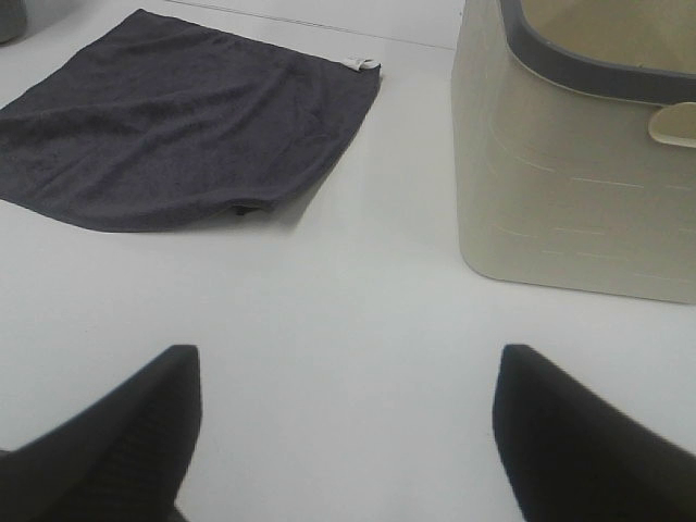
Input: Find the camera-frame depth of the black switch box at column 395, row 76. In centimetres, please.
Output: no black switch box visible
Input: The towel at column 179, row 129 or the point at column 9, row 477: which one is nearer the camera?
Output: point at column 9, row 477
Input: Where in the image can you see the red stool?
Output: red stool not found
